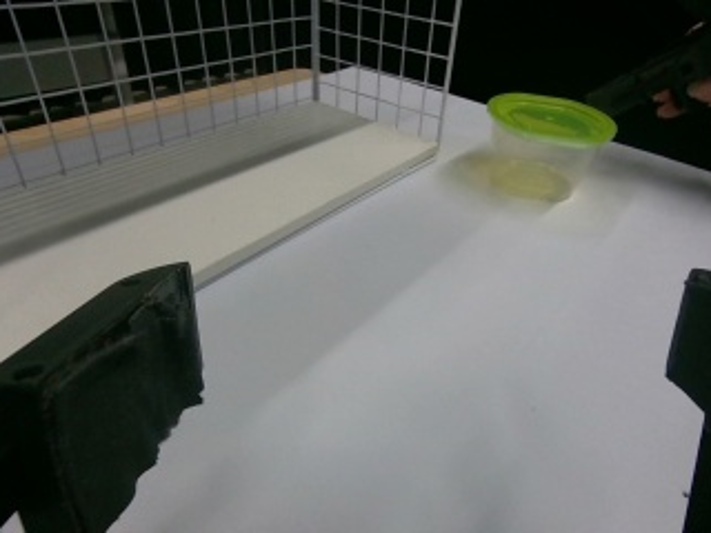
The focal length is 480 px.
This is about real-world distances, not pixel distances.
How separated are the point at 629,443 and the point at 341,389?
135 mm

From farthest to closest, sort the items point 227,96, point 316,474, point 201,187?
point 227,96 > point 201,187 > point 316,474

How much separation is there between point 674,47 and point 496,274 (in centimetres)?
26.7

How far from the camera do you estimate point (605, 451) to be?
20.6cm

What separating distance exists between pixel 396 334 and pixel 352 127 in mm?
261

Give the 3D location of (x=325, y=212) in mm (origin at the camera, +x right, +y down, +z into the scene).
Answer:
(-21, -39, 347)

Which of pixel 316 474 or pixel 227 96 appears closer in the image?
pixel 316 474

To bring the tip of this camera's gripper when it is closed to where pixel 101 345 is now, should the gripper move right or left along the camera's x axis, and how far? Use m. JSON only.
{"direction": "left", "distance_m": 0.052}

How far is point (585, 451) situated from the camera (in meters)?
0.206

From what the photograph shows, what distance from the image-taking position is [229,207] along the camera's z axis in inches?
13.02

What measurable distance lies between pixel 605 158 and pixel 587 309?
0.263 metres

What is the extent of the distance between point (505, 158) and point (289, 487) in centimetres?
29.9

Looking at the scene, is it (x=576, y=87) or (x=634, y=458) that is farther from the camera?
(x=576, y=87)

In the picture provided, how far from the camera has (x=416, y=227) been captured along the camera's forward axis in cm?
35.0

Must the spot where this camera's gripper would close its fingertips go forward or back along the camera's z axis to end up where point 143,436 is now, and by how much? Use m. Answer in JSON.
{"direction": "back", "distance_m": 0.036}

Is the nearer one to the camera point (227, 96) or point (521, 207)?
point (521, 207)

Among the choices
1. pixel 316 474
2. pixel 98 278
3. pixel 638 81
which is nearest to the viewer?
pixel 316 474

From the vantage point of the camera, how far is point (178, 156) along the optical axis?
38.6 cm

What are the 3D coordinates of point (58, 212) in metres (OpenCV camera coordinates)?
(-0.185, -0.034, 0.313)

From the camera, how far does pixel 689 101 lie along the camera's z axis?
384 millimetres

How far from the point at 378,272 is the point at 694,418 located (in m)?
0.186

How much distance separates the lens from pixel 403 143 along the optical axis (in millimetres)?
438

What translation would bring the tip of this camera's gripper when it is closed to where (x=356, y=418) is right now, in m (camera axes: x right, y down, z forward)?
(-0.017, 0.061, 0.105)

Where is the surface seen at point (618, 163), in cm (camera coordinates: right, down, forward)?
(26.6, -10.4, 46.8)

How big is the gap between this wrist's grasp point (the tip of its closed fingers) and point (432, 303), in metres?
0.173

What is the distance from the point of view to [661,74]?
372 mm

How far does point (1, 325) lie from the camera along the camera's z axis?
23.5 cm
